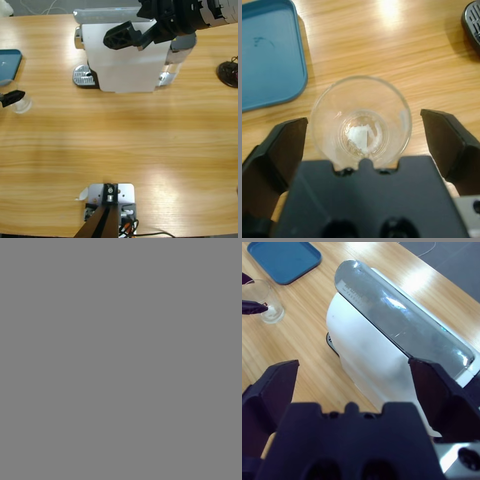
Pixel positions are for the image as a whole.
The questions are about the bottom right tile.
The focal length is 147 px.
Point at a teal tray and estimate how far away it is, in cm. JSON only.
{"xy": [285, 259], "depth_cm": 45.7}
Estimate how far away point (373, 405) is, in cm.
33.6
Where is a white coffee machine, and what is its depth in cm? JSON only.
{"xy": [387, 355], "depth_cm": 15.1}
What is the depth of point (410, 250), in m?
1.449
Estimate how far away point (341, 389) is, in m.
0.349
